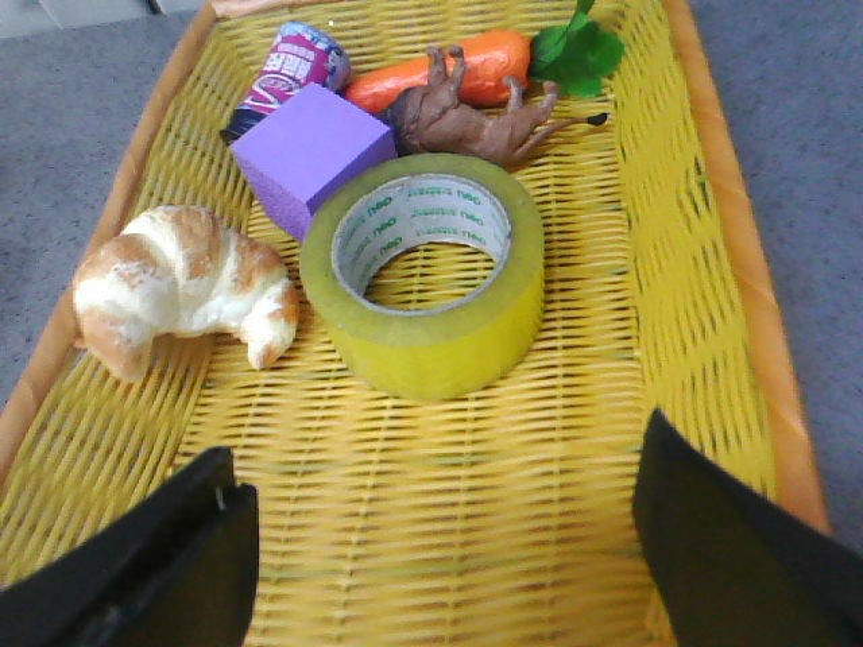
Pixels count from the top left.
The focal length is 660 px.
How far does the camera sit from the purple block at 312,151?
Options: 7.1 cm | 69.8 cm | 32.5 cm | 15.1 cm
32.5 cm
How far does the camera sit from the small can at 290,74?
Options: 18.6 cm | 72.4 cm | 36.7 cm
36.7 cm
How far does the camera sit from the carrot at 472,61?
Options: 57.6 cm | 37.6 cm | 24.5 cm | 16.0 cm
37.6 cm
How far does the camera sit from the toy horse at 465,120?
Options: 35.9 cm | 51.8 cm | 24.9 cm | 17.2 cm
35.9 cm
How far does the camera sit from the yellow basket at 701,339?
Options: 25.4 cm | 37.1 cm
25.4 cm
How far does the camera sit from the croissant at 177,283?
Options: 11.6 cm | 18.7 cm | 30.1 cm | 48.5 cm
30.1 cm
